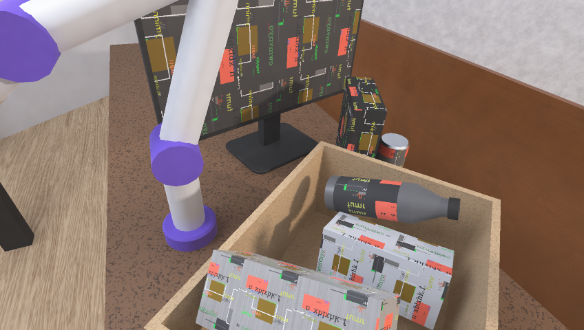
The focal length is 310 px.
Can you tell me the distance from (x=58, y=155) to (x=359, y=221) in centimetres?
195.7

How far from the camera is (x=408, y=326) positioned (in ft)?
1.581

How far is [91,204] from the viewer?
1503mm

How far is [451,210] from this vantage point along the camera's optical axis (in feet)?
1.373

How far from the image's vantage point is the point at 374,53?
1.158 meters

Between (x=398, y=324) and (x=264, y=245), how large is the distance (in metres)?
0.240

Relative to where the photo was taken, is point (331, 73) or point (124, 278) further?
point (331, 73)

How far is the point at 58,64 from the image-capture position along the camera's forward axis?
2.060 meters

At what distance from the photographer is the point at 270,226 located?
1.556 ft

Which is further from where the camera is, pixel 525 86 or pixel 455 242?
pixel 525 86

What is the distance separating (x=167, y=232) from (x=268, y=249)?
0.648 feet

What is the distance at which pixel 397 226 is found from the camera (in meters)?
0.584

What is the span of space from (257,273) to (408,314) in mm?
240

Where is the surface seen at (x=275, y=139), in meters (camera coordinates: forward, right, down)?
(0.867, -0.045, -0.071)

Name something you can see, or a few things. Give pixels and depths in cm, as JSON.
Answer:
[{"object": "box", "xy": [288, 298], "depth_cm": 27.9}, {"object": "bottle", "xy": [388, 200], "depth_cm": 44.8}, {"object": "monitor", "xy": [261, 70], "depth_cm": 70.9}]

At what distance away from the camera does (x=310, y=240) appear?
0.607 meters

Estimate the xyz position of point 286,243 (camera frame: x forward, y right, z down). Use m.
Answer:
(0.567, -0.011, 0.141)
